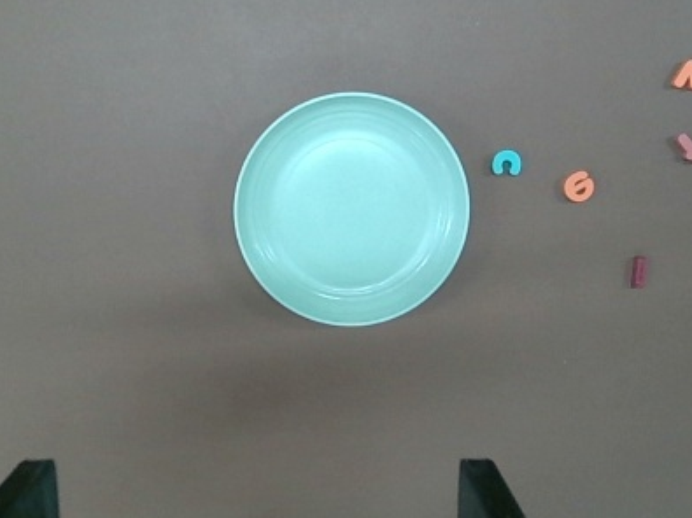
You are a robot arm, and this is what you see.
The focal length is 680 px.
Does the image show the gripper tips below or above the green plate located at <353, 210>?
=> below
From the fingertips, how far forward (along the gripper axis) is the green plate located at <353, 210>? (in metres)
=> 0.430 m
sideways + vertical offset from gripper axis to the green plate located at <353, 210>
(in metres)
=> right: 0.053 m, up: 0.031 m
